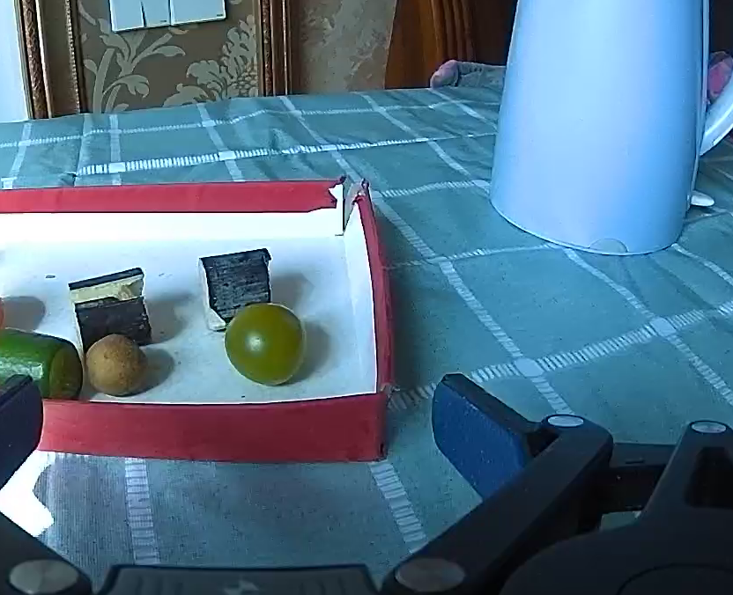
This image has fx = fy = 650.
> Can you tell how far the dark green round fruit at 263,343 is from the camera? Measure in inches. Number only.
10
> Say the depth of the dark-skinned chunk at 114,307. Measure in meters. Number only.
0.28
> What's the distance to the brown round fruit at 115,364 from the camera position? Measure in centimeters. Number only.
26
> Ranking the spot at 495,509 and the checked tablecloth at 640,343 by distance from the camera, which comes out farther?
checked tablecloth at 640,343
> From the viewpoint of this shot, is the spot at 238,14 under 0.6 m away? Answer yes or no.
No.
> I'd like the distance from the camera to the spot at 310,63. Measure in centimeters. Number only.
108
